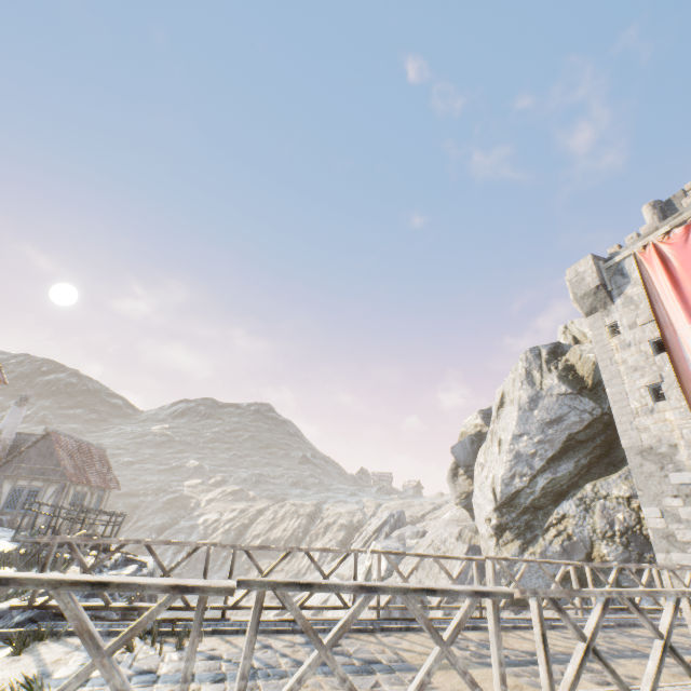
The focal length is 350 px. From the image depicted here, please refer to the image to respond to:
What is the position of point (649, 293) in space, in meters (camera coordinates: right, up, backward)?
(13.11, 2.26, -14.90)

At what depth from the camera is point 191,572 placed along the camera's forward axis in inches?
1636

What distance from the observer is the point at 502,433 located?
21922 millimetres

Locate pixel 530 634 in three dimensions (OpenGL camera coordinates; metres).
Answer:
(3.73, -5.82, -6.96)

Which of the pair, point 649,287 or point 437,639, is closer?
point 437,639

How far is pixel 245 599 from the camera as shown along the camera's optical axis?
124 feet

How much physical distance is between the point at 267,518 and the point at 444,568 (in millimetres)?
54638

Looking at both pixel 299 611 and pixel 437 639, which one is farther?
pixel 437 639

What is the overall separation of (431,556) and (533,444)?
46.1 ft

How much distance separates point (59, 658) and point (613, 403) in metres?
19.2

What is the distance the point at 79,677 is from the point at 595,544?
20.0 m

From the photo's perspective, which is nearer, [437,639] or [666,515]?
[437,639]

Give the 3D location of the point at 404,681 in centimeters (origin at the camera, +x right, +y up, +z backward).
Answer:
(75, -430, -442)

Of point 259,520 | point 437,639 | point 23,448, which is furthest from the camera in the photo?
point 259,520

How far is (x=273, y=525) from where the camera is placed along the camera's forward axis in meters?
53.3

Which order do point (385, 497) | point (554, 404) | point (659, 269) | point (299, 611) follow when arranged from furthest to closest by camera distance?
point (385, 497) → point (554, 404) → point (659, 269) → point (299, 611)

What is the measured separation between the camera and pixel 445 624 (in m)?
7.07

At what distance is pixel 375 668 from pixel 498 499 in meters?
17.3

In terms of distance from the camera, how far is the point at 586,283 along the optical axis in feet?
57.1

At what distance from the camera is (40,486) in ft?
71.3

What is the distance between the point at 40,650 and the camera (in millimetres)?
4559

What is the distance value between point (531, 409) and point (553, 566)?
7702mm

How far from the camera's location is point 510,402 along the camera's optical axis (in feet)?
74.5
